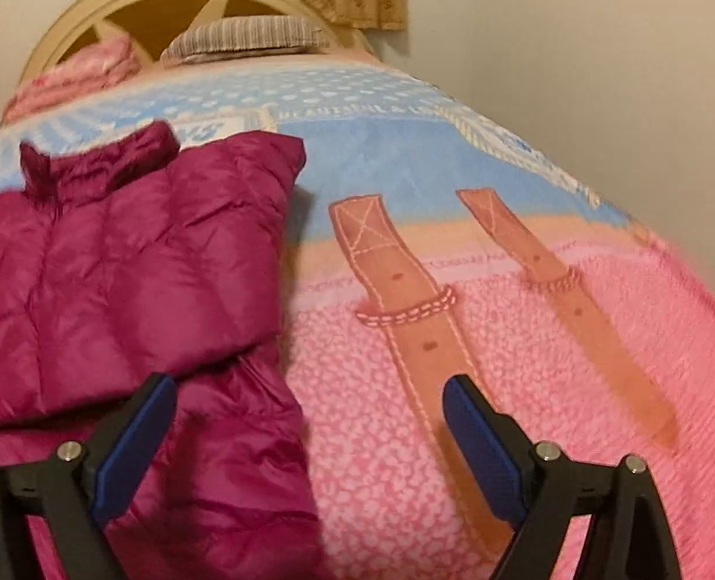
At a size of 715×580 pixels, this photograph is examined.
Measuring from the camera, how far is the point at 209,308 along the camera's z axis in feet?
0.466

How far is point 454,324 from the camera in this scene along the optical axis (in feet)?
0.647

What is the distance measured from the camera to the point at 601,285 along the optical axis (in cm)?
23.3

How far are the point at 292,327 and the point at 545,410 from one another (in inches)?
5.64

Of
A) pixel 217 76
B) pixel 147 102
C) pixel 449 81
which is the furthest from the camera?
pixel 449 81

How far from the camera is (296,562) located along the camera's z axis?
8.8 cm

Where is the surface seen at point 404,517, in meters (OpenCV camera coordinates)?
(0.021, 0.088, 0.116)

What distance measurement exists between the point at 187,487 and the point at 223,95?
27.31 inches

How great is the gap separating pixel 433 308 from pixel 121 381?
167 millimetres

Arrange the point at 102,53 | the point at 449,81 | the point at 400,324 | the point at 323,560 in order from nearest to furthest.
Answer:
1. the point at 323,560
2. the point at 400,324
3. the point at 102,53
4. the point at 449,81

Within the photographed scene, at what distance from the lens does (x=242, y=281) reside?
154mm

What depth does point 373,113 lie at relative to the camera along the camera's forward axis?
1.607 ft

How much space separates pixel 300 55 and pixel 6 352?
1.335 metres

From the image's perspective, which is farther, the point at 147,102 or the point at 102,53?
the point at 102,53

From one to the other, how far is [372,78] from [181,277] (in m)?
0.785

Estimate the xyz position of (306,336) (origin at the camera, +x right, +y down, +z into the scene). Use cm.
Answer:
(-2.7, 2.5, 18.7)

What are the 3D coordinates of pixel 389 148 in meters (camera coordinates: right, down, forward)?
(0.041, -0.164, 0.389)

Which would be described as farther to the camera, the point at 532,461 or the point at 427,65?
the point at 427,65

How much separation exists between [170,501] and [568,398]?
0.190 m

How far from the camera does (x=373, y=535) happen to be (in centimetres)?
11.0

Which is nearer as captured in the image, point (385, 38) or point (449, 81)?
point (385, 38)

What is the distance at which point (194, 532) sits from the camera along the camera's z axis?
89 millimetres

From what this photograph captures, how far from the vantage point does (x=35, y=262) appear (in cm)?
17.6
